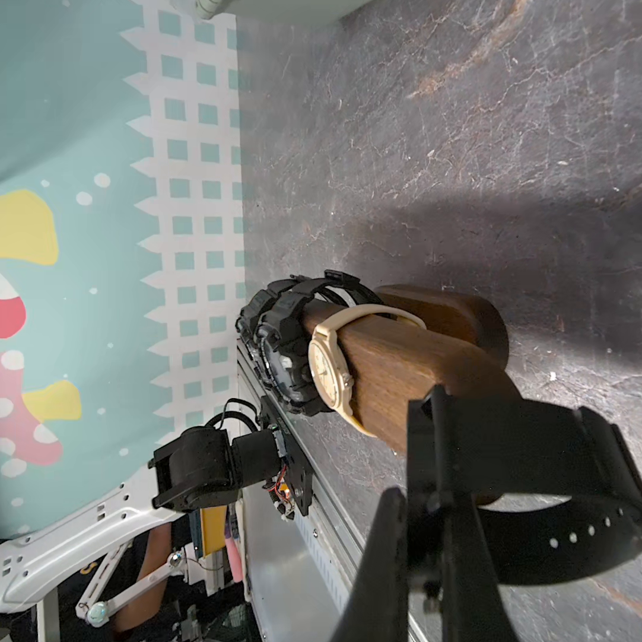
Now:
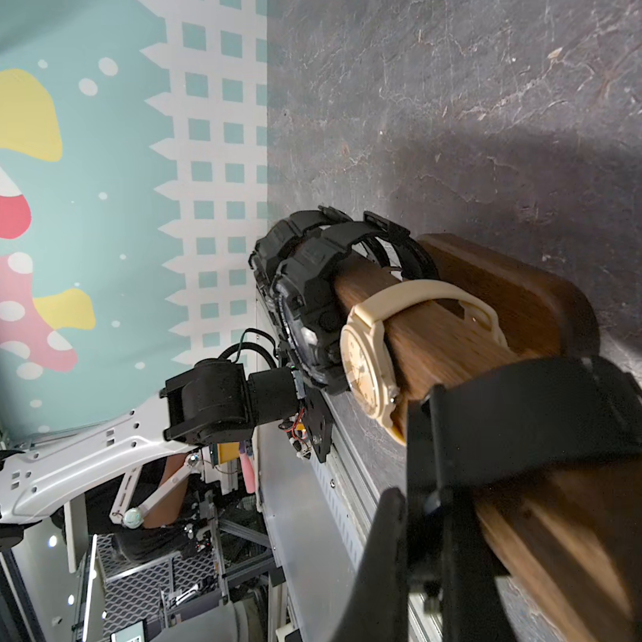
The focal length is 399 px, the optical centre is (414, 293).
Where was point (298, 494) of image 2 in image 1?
[282, 555]
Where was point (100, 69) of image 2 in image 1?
[95, 183]
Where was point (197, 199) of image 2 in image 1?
[181, 286]
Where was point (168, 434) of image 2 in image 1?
[157, 502]
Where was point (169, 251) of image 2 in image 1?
[154, 336]
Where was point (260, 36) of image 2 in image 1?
[234, 144]
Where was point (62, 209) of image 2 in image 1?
[55, 306]
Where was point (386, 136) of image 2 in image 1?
[335, 216]
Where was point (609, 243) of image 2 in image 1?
[475, 270]
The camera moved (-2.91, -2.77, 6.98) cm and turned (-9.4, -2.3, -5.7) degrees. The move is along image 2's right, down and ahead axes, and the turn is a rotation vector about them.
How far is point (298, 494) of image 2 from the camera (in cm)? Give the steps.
Match in image 1: (282, 555)
Lens distortion: small, but non-square pixels can throw off triangulation
Depth by eye ~ 62.2 cm
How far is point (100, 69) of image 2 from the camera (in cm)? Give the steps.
Match in image 1: (95, 183)
Lens distortion: small, but non-square pixels can throw off triangulation
Depth by eye ~ 54.9 cm
